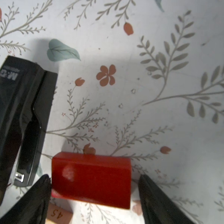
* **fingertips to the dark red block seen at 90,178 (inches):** 0.4
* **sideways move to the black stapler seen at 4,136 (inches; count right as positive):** -2.2
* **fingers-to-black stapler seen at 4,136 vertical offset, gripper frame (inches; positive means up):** 1.6
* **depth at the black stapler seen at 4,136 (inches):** 3.0
